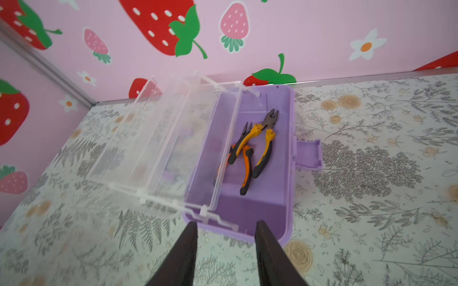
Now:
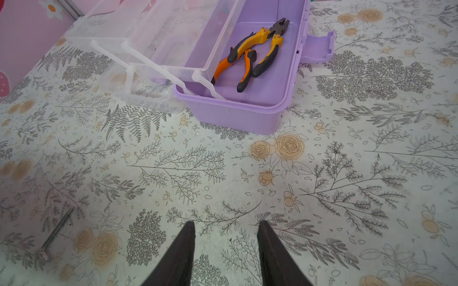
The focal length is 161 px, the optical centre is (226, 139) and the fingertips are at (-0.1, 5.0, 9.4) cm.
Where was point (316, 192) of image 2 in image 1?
out of view
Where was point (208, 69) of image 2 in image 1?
[213, 208]
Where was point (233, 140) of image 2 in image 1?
[242, 248]
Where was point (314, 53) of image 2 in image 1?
[306, 159]
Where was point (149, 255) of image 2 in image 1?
out of view
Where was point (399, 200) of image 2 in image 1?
out of view
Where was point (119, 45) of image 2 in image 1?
[134, 192]
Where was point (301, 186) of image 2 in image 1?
out of view
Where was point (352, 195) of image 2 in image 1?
out of view
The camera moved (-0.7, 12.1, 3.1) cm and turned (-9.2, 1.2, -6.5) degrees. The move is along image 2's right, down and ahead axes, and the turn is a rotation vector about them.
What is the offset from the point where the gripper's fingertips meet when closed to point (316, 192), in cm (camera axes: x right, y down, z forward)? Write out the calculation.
In image 1: out of view, so can't triangulate
Estimated depth ≈ 20.0 cm
Right of the camera ≈ 11.2 cm
Down from the camera ≈ 6.2 cm
Offset = (right, down, depth) − fingertips = (11.2, 6.2, 20.0) − (-0.1, 5.0, 9.4) = (11.3, 1.2, 10.6) cm
Between the fingers? no
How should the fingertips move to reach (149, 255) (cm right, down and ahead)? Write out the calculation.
In image 1: out of view, so can't triangulate
Estimated depth ≈ 20.6 cm
Right of the camera ≈ -9.9 cm
Down from the camera ≈ 14.0 cm
Offset = (right, down, depth) − fingertips = (-9.9, 14.0, 20.6) − (-0.1, 5.0, 9.4) = (-9.8, 9.0, 11.2) cm
Between the fingers? no
